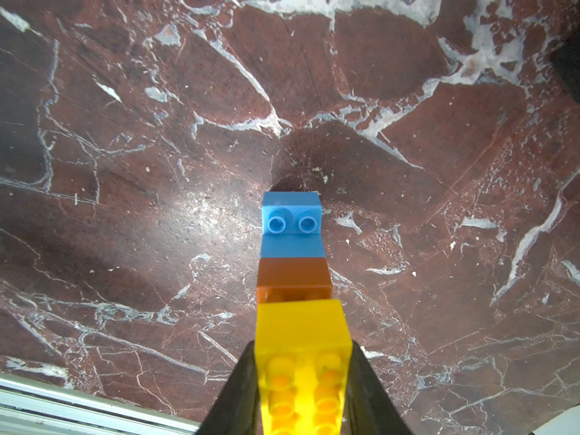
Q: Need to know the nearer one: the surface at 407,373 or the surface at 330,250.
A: the surface at 330,250
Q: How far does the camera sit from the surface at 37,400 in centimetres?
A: approx. 27.6 centimetres
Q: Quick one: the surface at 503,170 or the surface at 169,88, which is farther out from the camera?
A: the surface at 503,170
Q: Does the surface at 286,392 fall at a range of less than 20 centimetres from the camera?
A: yes
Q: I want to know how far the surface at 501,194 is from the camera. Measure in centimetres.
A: approx. 19.1 centimetres
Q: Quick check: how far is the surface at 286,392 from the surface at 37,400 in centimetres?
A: approx. 35.3 centimetres
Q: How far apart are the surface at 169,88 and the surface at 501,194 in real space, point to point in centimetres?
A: approx. 25.6 centimetres
